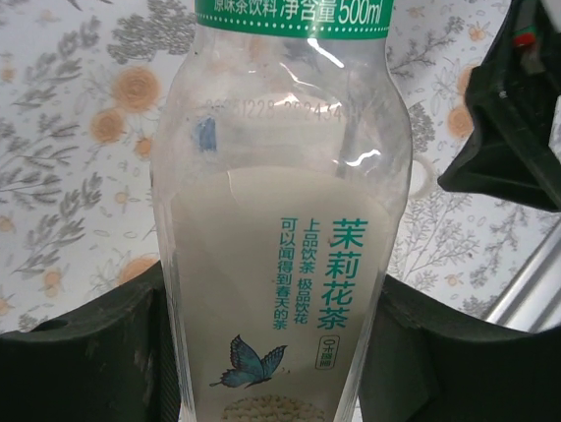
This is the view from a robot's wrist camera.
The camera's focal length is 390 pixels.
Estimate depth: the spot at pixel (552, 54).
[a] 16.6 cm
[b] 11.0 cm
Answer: a
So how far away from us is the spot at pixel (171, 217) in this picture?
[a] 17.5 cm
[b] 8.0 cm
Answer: b
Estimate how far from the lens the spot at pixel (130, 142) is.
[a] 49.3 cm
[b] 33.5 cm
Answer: b
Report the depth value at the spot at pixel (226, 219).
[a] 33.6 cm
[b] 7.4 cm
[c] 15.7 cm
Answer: b
